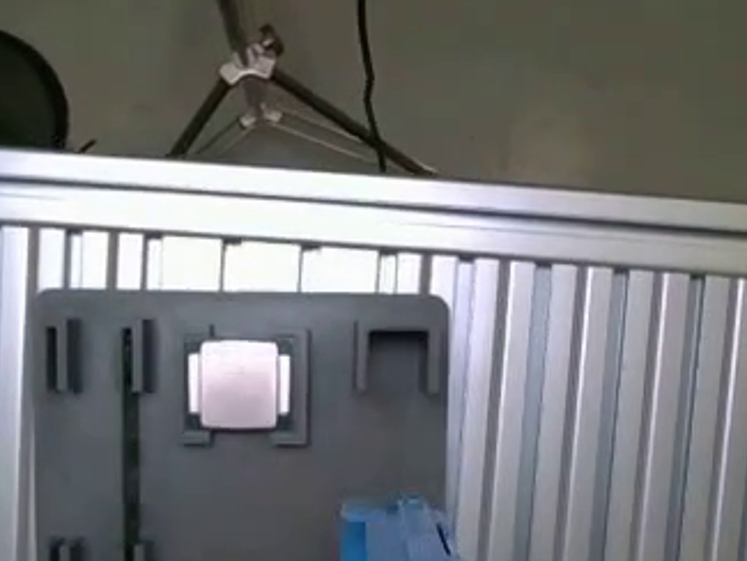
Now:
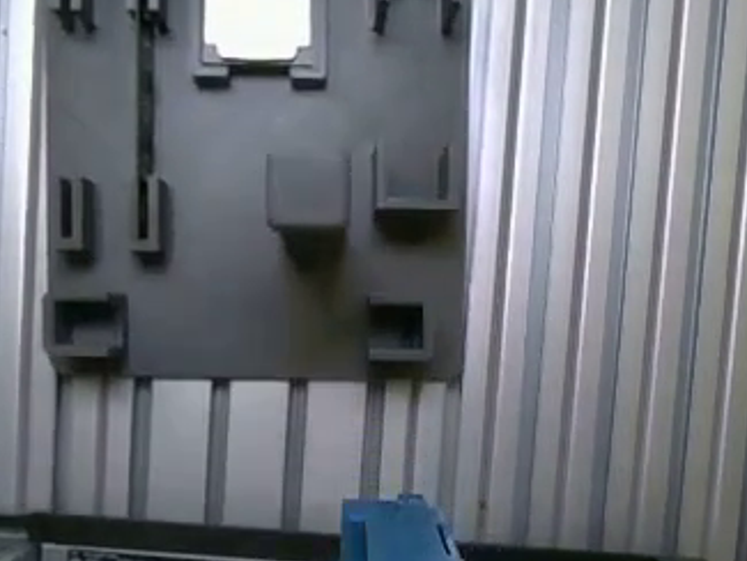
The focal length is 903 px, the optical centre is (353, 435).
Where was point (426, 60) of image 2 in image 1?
[405, 422]
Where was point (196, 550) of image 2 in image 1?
out of view
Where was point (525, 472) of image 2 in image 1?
out of view
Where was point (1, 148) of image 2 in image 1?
out of view
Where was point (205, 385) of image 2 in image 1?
out of view
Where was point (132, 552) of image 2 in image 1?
out of view
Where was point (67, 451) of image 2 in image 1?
out of view
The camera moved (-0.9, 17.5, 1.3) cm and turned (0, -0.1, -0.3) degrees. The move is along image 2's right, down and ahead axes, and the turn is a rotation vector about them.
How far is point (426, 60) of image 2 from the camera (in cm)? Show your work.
Same point in image 1: (405, 422)
Lens distortion: small
Corrected for the turn = (405, 422) rotated by (0, 0.1, 0.3) degrees = (407, 422)
Disparity in y = 422 - 60 = 362 px
Pixels from centre = 422 - 435 = -13 px
Depth = (focal length * move down - pixels from centre * move ahead) / disparity = (903 * 17.5 - (-13) * 1.3) / 362 = (15802.5 - (-16.9)) / 362 = 15819.4 / 362 = 43.7 cm
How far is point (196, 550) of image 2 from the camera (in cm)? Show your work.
Same point in image 1: out of view, so can't triangulate
Depth ≈ 44.6 cm
